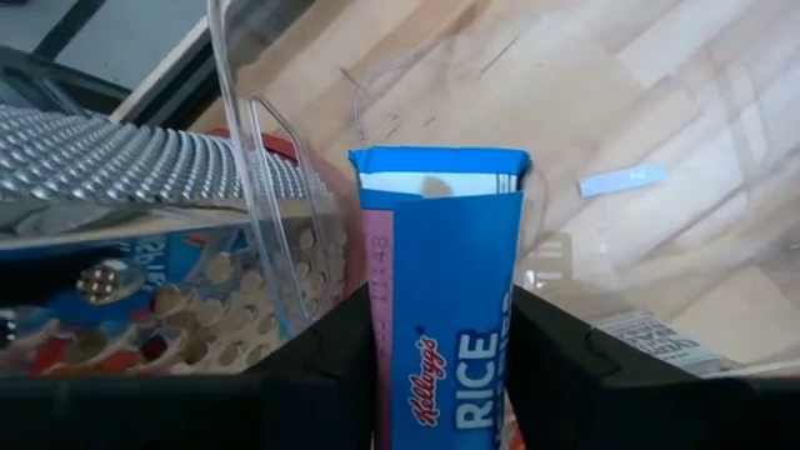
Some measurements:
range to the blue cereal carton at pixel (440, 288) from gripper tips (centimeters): 4.4
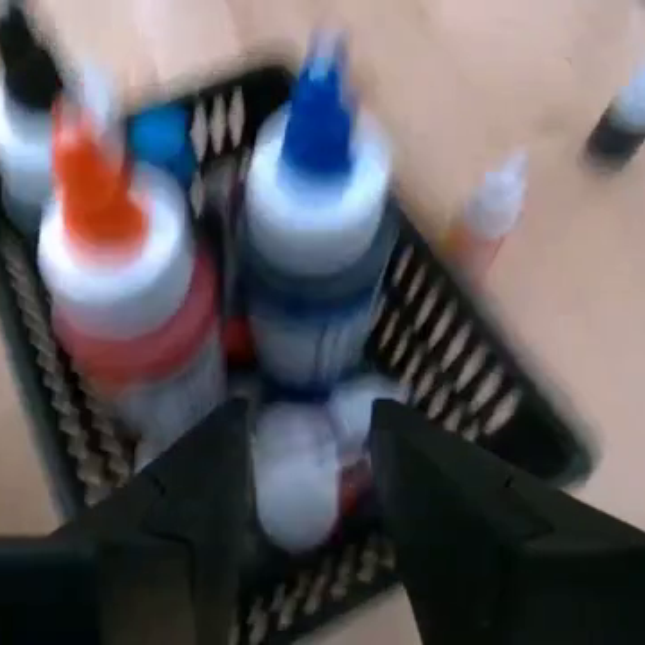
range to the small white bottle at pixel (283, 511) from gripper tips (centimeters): 5.2
